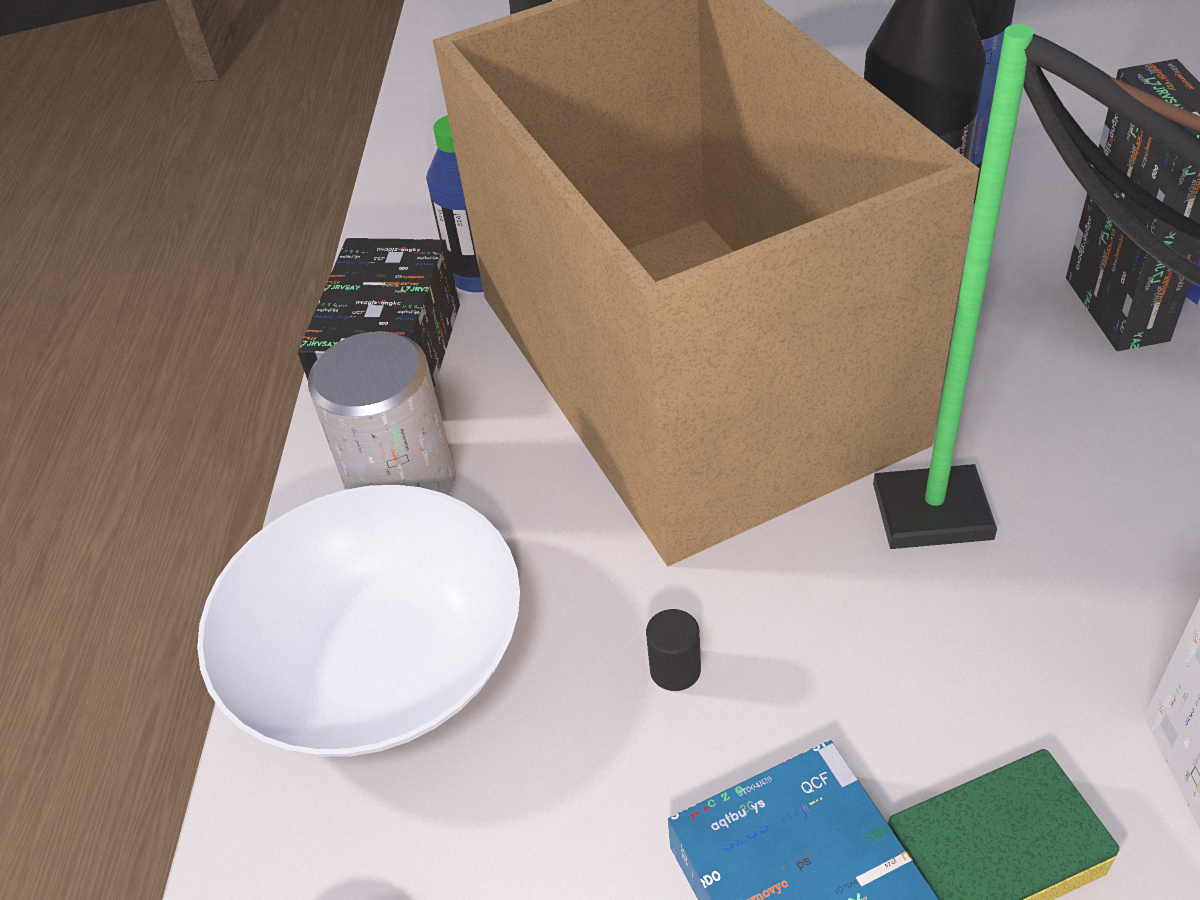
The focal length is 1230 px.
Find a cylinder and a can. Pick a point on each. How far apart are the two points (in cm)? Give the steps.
Cylinder: at (674, 649), depth ≈ 67.9 cm
Can: at (381, 413), depth ≈ 73.3 cm
Difference in the image plane ≈ 21.6 cm
Depth difference = 73.3 - 67.9 = 5.4 cm
Total distance = √(difference in the image plane² + depth difference²) = √(21.6² + 5.4²) = 22.3 cm
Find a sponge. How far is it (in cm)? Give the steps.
Pixel: (1008, 835)
Edges: (925, 878), (1088, 806)
Apparent size = √((1088 - 925)² + (878 - 806)²) = 178 px
True size ≈ 9.2 cm
Depth = focal length × true size / apparent size = 1230 × 9.2 / 178 = 63.6 cm
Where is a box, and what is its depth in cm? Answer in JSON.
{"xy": [1112, 260], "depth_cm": 84.2}
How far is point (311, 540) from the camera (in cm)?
76.8
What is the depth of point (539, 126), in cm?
86.6
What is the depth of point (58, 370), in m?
2.019
